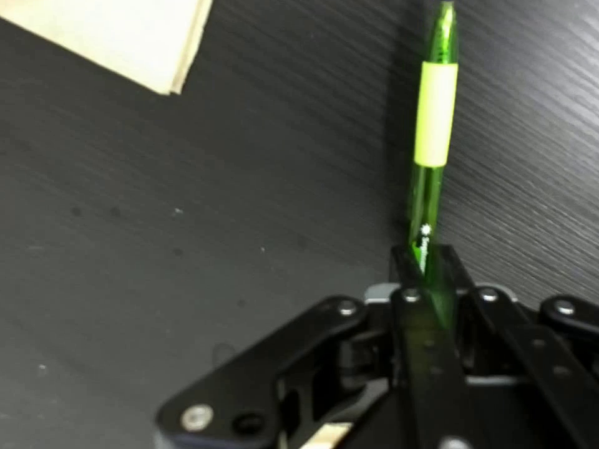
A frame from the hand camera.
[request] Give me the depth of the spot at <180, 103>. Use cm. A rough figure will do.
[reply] 16 centimetres
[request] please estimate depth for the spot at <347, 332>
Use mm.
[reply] 112 millimetres
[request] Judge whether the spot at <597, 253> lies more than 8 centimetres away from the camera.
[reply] yes
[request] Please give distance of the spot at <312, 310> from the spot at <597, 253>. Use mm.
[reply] 126 millimetres
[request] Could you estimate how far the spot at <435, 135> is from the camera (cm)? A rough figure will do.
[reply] 14 centimetres
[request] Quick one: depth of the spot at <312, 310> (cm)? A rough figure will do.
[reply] 12 centimetres
